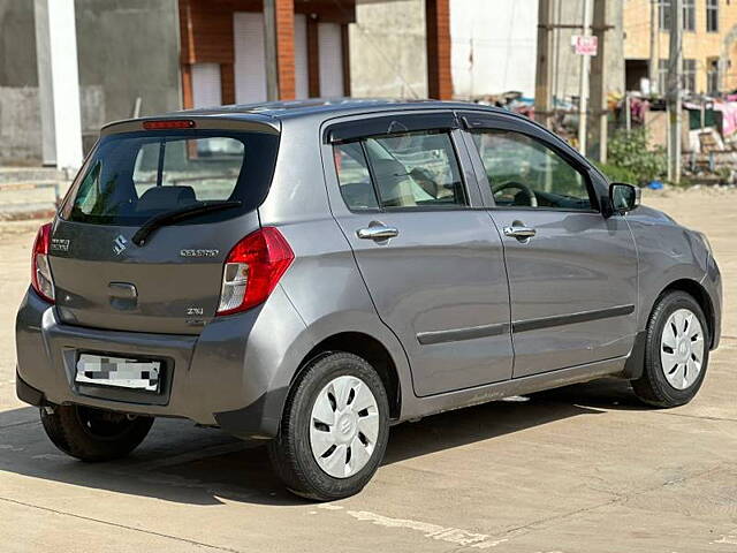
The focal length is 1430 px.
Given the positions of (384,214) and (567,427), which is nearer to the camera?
(384,214)

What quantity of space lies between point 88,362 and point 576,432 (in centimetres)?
270

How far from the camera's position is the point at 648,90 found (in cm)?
4912

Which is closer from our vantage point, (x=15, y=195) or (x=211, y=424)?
(x=211, y=424)

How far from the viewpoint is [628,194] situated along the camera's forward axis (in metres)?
7.77

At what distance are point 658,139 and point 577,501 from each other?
1113 inches

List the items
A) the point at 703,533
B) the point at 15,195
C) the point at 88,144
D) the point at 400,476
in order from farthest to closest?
the point at 88,144, the point at 15,195, the point at 400,476, the point at 703,533

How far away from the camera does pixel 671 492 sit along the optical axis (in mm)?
6395

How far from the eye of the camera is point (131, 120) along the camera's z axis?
681 cm

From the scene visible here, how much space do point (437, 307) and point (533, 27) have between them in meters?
42.3

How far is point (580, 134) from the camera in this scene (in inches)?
1035

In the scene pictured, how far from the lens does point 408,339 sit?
6582 mm

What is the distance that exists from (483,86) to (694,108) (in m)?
11.3

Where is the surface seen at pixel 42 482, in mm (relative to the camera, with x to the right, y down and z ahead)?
(-1570, 989, 6871)

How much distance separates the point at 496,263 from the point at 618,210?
1.04 meters

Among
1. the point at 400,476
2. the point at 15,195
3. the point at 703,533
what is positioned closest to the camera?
the point at 703,533

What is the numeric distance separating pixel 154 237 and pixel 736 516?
277 centimetres

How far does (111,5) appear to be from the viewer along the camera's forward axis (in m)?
37.1

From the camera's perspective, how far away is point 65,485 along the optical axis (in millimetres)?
6797

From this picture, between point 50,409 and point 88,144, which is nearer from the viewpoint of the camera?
point 50,409

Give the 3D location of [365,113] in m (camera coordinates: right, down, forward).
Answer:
(-0.01, -0.77, 6.78)

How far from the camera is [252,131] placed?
6.44m

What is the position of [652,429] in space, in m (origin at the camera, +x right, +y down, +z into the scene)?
(1.53, 0.82, 7.71)
